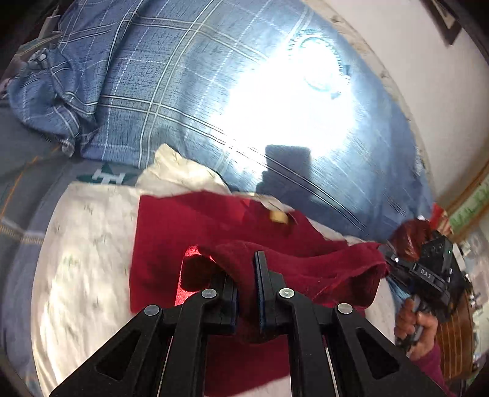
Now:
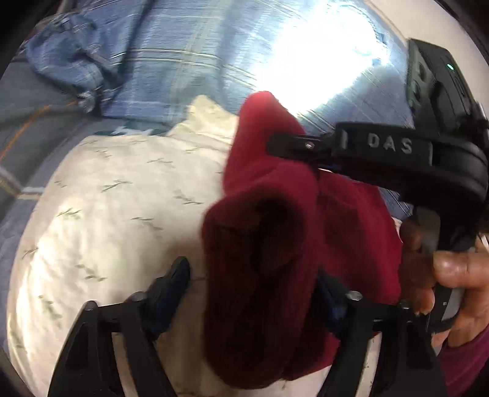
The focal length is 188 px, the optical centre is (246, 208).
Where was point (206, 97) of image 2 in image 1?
[168, 147]
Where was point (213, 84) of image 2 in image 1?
[174, 135]
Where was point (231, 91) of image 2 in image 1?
[190, 140]
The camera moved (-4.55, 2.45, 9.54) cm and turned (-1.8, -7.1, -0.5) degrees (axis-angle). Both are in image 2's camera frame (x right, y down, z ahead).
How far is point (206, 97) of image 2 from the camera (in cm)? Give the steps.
Same point in image 1: (168, 147)
Lens distortion: too large to triangulate
Depth by eye ~ 22.5 cm
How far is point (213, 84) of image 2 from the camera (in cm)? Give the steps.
Same point in image 1: (174, 135)
Lens distortion: too large to triangulate
Depth by eye ~ 21.4 cm
